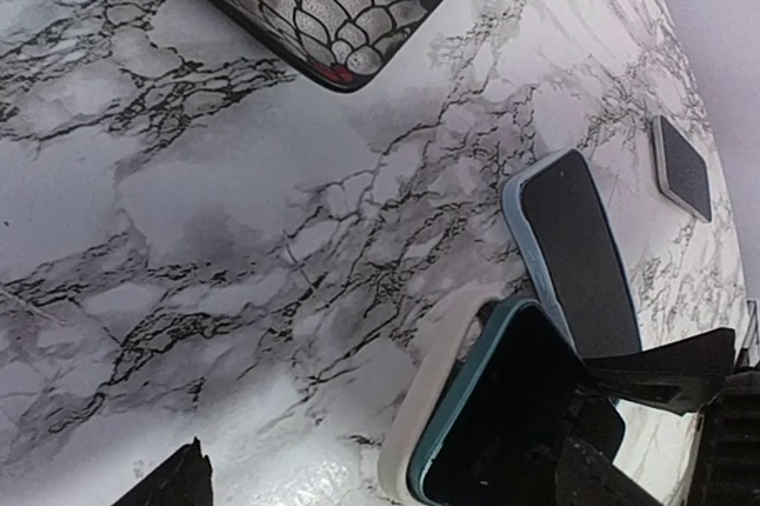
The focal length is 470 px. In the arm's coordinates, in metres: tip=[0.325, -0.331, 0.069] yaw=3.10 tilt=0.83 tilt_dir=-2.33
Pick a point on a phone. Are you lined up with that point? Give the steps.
Phone: at (683, 181)
Spot straight below the gripper: (276, 419)
Offset right in the picture ≈ 0.364 m
Offset up in the picture ≈ 0.132 m
Picture right, in the arm's axes = (cos(yaw), sin(yaw)) = (cos(3.10), sin(3.10)) = (-0.999, 0.042)
Picture up, in the arm's axes = (-sin(yaw), cos(yaw)) = (-0.042, -0.999)
Move = offset right * picture right + offset up * picture up = 0.364 * (-0.999, 0.042) + 0.132 * (-0.042, -0.999) = (-0.369, -0.117) m
Goal = tip + move = (0.325, -0.331) + (-0.369, -0.117) = (-0.044, -0.448) m
Distance to move = sqrt((-0.369)^2 + (-0.117)^2) = 0.387 m
Lined up (within 0.02 m)? 0.387 >= 0.02, so no
